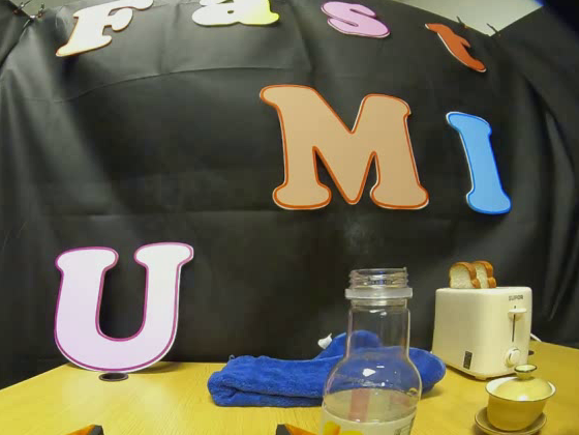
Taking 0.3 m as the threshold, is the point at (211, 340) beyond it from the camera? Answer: yes
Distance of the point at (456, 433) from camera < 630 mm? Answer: yes
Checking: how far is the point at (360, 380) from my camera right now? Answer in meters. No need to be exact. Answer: approximately 0.14 m
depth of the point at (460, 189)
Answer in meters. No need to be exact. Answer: approximately 0.74 m
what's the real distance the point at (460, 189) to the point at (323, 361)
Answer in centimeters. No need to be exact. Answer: approximately 57 cm
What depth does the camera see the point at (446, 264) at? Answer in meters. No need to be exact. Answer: approximately 0.71 m
